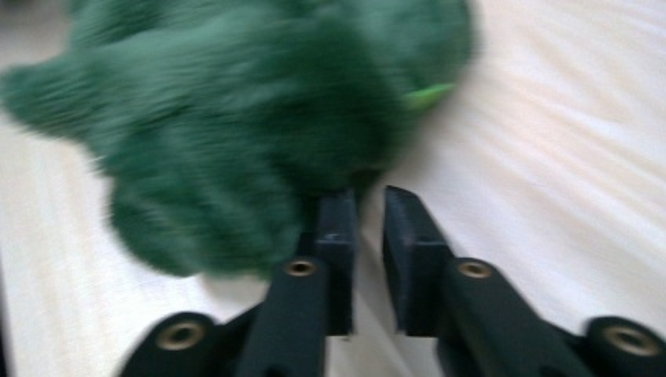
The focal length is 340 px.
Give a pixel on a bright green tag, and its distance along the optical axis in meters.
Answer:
(428,95), 0.125 meters

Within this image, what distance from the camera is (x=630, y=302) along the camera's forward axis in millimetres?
105

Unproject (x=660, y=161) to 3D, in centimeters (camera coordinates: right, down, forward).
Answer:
(12.2, -1.0, 12.6)

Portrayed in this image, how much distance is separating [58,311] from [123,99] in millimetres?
100

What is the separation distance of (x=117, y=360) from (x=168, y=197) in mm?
76

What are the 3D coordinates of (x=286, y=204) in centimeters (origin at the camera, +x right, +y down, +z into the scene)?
(-1.2, 0.4, 8.8)

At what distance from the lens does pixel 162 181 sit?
3.20 inches

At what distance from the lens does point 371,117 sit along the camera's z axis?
0.304ft

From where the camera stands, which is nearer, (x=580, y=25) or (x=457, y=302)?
(x=457, y=302)

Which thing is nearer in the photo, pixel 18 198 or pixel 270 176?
pixel 270 176

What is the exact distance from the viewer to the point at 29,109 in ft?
0.267

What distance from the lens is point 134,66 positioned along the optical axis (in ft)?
0.265

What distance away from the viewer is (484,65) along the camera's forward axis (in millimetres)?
161

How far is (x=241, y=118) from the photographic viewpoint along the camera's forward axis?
80 millimetres

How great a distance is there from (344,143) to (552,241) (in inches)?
3.27

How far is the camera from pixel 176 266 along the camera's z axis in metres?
0.093

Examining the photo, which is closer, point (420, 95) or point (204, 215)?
point (204, 215)

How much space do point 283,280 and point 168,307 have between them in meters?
0.081
